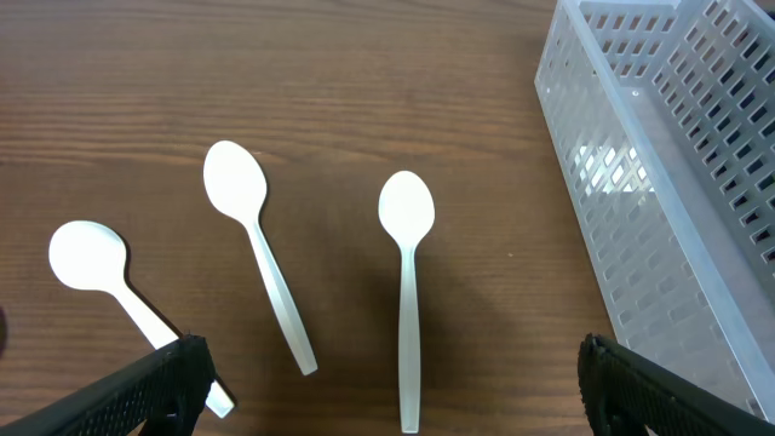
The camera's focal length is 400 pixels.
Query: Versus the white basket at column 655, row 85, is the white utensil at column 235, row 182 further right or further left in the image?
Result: Left.
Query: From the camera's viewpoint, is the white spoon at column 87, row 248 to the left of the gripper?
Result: Yes.
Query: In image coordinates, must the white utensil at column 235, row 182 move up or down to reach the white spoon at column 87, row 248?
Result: Down.
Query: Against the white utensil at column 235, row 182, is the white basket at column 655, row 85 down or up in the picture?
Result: Up.
